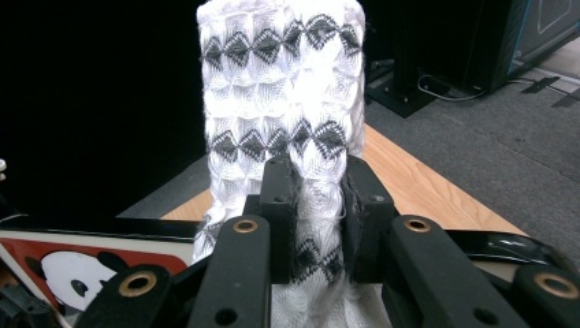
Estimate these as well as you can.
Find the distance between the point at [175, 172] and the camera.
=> 134.2 centimetres
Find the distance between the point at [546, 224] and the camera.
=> 94.7 centimetres
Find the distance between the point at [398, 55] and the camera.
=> 138.1 centimetres
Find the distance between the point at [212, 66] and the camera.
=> 11.1 centimetres
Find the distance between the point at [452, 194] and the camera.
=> 41.7 centimetres
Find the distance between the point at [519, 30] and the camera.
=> 117.3 centimetres
